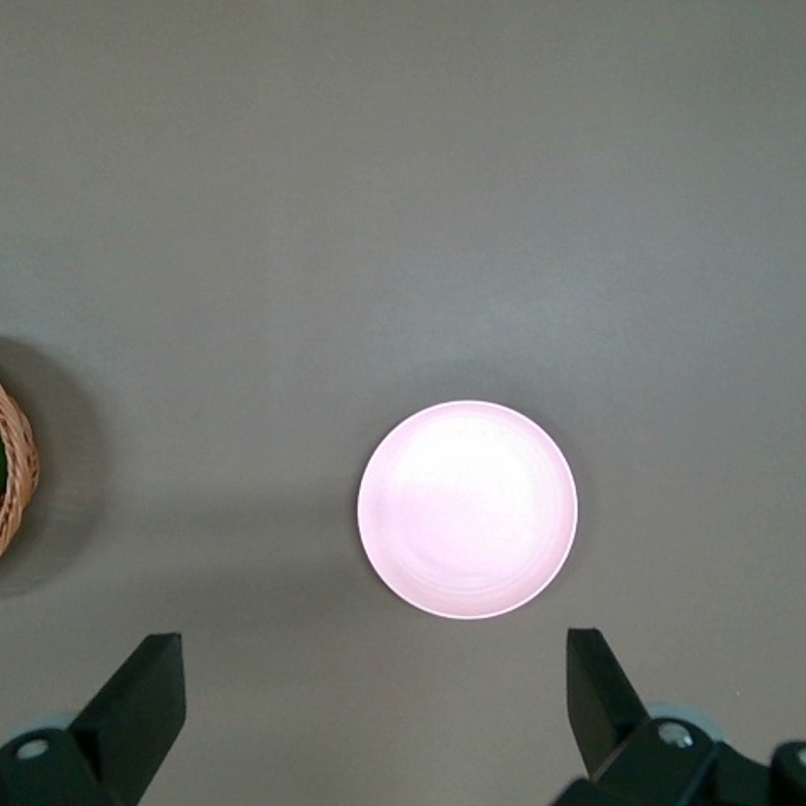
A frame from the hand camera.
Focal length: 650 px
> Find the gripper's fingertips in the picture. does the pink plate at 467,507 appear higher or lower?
Higher
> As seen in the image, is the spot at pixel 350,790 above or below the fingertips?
Below
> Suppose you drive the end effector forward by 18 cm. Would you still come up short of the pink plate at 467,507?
Yes
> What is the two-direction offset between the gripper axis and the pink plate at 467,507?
5.9 cm to the right; 8.3 cm down
